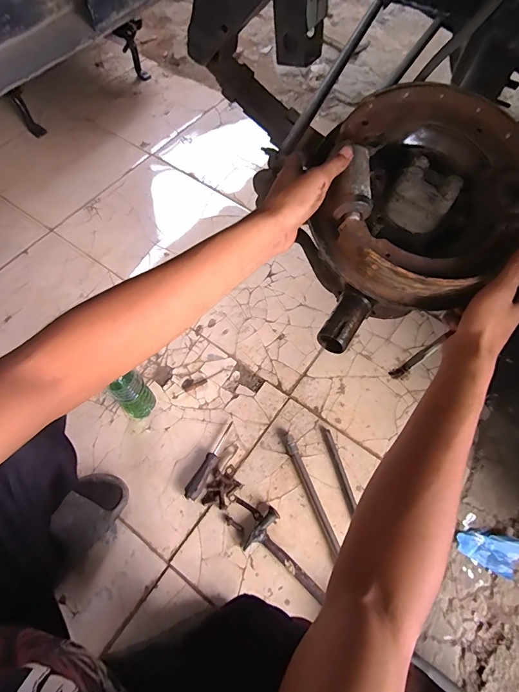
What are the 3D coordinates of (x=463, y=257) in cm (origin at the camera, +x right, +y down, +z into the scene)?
(22.4, -9.7, 39.9)

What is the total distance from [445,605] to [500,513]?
208 mm

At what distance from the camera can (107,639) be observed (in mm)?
603

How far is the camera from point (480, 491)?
2.391 feet

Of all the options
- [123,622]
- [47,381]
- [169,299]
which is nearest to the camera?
[47,381]

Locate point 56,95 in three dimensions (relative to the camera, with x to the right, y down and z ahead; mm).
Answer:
(-636, -783, 1139)

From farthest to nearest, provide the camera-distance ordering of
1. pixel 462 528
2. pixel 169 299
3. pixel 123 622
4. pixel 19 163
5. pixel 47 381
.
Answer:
pixel 19 163 > pixel 462 528 > pixel 123 622 > pixel 169 299 > pixel 47 381

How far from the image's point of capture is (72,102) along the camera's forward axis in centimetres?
113.9

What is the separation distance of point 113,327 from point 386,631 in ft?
1.071

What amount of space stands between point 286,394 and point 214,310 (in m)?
0.271

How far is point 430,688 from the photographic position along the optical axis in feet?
1.879

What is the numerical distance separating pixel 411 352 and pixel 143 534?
2.282 feet

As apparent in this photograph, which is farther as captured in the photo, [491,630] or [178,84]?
[178,84]

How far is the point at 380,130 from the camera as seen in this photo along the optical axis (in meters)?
0.438

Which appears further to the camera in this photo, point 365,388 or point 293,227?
point 365,388

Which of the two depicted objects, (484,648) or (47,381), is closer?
(47,381)

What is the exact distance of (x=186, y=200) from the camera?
1034 millimetres

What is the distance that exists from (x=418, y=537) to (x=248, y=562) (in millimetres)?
442

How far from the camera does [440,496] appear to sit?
32.2cm

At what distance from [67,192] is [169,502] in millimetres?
862

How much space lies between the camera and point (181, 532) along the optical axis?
0.679 m

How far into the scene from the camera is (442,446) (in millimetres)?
339

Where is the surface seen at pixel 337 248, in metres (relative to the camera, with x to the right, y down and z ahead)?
(0.090, -0.112, 0.419)
